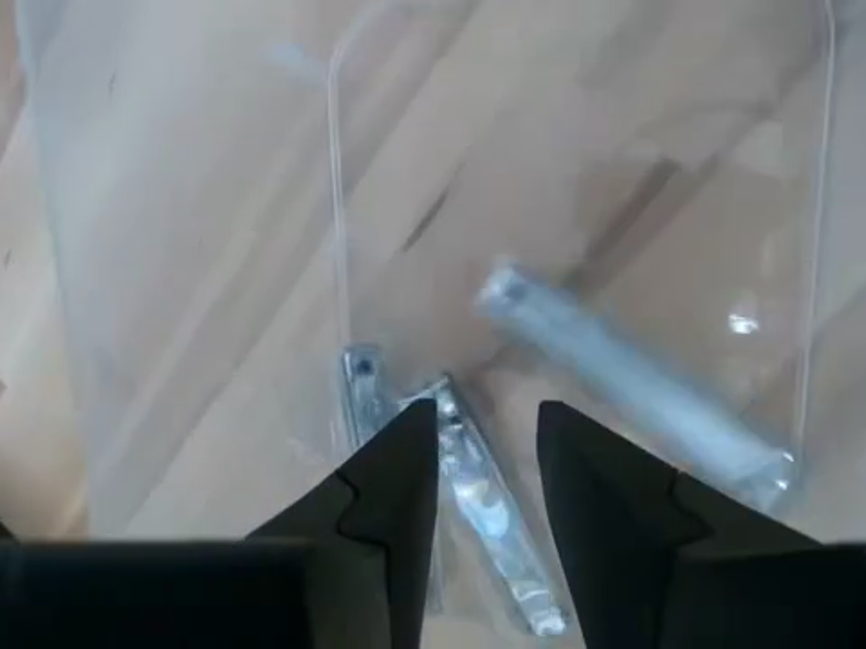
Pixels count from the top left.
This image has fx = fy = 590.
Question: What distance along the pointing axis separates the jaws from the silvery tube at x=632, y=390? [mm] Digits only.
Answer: 37

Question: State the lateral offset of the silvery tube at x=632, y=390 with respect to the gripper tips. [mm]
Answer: right 39

